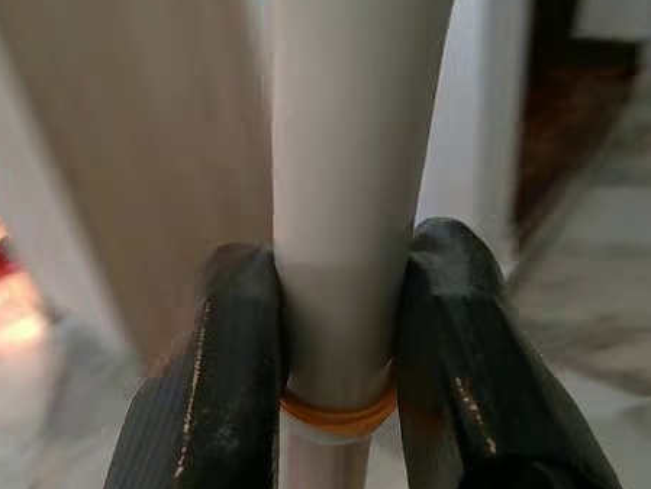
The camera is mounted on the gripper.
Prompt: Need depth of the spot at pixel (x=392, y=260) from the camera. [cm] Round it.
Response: 8

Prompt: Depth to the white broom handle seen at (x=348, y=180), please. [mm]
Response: 74

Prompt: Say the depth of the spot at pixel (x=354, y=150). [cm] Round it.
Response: 7

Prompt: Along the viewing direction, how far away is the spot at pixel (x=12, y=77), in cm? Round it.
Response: 79

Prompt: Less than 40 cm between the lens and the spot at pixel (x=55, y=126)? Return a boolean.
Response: false

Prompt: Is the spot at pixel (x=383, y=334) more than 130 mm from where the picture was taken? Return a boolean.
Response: false

